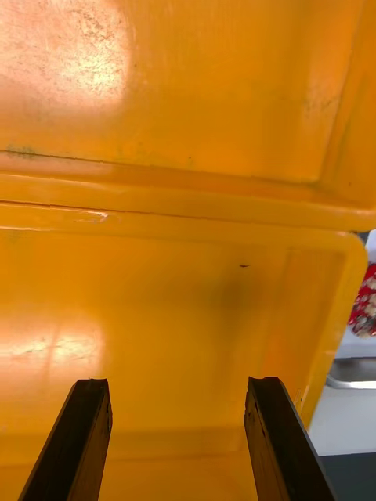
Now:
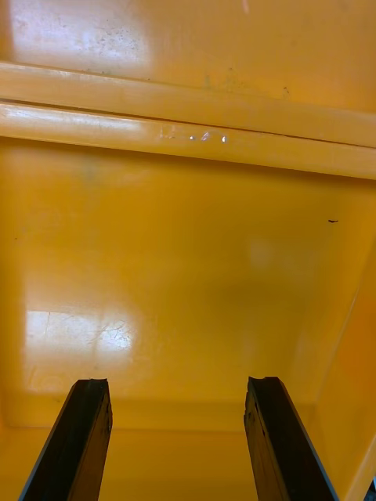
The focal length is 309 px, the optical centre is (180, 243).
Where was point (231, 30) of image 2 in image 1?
[138, 112]
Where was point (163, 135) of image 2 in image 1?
[67, 220]
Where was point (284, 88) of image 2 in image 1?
[189, 157]
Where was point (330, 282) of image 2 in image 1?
[248, 316]
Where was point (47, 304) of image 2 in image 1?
out of view
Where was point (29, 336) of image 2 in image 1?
out of view
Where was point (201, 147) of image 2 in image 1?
[102, 228]
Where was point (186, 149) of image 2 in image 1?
[89, 229]
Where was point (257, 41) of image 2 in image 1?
[161, 119]
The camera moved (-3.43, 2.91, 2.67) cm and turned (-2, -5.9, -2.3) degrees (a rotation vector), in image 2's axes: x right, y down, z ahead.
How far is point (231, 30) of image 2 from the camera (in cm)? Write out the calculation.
Same point in image 1: (138, 112)
Lens distortion: small
Corrected for the turn = (138, 112) rotated by (2, 5.9, 2.3) degrees = (175, 99)
Shift in y = 99 - 30 = 69 px
Pixels from centre = 99 - 243 = -144 px
Depth = (focal length · move down - pixels from centre · move ahead) / shift = (309 · 2.91 - (-144) · 2.67) / 69 = (899.19 - (-384.48)) / 69 = 1283.67 / 69 = 18.6 cm
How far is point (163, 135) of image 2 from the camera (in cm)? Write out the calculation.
Same point in image 1: (67, 220)
Lens distortion: small
Corrected for the turn = (67, 220) rotated by (2, 5.9, 2.3) degrees = (103, 206)
Shift in y = 206 - 135 = 71 px
Pixels from centre = 206 - 243 = -37 px
Depth = (focal length · move down - pixels from centre · move ahead) / shift = (309 · 2.91 - (-37) · 2.67) / 71 = (899.19 - (-98.79)) / 71 = 997.98 / 71 = 14.1 cm
